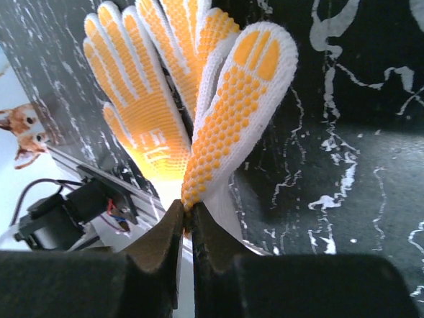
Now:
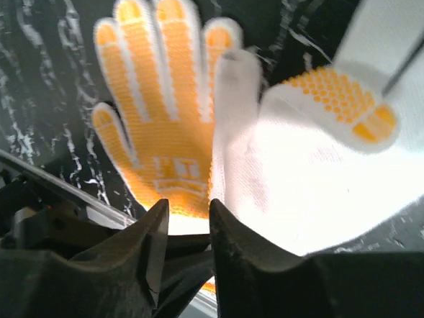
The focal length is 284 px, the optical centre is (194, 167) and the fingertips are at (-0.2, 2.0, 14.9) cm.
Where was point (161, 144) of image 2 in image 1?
[139, 122]
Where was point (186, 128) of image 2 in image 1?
[144, 102]
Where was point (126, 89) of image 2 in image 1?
[108, 85]
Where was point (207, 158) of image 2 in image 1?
[163, 124]
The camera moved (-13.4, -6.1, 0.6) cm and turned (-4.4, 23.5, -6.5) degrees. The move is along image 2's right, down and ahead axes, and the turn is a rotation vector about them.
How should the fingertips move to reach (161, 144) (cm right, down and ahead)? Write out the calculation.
Same point in image 1: (139, 122)
Lens distortion: small
Without the rotation = (139, 122) rotated by (4.4, -23.5, 6.5) degrees = (6, 74)
Disparity in x = 6 - 161 = -155 px
Pixels from centre = 6 - 194 = -188 px
Depth = (focal length × move right - pixels from centre × move ahead) / disparity = (284 × (-13.4) - (-188) × 0.6) / (-155) = (-3805.6 - (-112.8)) / (-155) = -3692.8 / (-155) = 23.8 cm
Right of the camera = (x - centre x) × depth / focal length = (161 - 194) × 23.8 / 284 = -2.8 cm
Down from the camera = (y - centre y) × depth / focal length = (144 - 167) × 23.8 / 284 = -1.9 cm
Offset = (right, down, depth) - fingertips = (-2.8, -1.9, 23.8) - (-0.2, 2.0, 14.9) = (-2.6, -3.9, 8.9) cm
Between the fingers? no
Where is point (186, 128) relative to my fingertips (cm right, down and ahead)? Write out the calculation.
Same point in image 1: (144, 102)
Lens distortion: small
Without the rotation = (144, 102) rotated by (4.4, -23.5, 6.5) degrees = (15, 51)
Disparity in x = 15 - 186 = -171 px
Pixels from centre = 15 - 194 = -179 px
Depth = (focal length × move right - pixels from centre × move ahead) / disparity = (284 × (-13.4) - (-179) × 0.6) / (-171) = (-3805.6 - (-107.4)) / (-171) = -3698.2 / (-171) = 21.6 cm
Right of the camera = (x - centre x) × depth / focal length = (186 - 194) × 21.6 / 284 = -0.6 cm
Down from the camera = (y - centre y) × depth / focal length = (128 - 167) × 21.6 / 284 = -3.0 cm
Offset = (right, down, depth) - fingertips = (-0.6, -3.0, 21.6) - (-0.2, 2.0, 14.9) = (-0.4, -5.0, 6.7) cm
Between the fingers? no
